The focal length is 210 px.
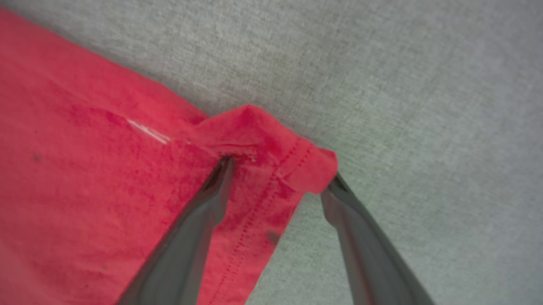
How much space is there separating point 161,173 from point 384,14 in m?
0.114

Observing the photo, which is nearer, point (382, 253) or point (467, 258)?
point (382, 253)

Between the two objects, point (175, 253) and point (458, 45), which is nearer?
point (175, 253)

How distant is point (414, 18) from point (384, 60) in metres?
0.019

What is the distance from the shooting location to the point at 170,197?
100 mm

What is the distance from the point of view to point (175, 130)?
8.4cm

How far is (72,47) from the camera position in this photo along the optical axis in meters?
0.076

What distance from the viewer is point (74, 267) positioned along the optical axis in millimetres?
111

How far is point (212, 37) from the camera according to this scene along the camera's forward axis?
79 mm

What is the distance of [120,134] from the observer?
0.088 m

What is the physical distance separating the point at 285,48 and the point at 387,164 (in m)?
0.071

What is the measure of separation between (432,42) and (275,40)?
6.4 centimetres

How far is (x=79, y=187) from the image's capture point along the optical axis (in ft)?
0.312

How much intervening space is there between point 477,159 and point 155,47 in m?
0.155

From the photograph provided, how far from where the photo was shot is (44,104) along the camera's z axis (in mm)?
82

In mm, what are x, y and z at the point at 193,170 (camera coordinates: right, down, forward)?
(-35, 10, 95)

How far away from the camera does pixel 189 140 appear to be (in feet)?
0.287

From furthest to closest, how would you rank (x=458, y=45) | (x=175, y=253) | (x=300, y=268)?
(x=300, y=268) > (x=458, y=45) > (x=175, y=253)

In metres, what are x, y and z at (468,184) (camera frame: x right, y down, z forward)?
(0.103, 0.018, 0.104)

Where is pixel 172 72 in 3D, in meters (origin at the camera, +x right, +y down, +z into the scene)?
(-0.039, -0.031, 0.082)

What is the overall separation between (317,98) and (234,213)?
0.067 meters

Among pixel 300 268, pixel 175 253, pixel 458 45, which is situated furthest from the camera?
pixel 300 268

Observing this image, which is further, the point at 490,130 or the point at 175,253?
the point at 490,130
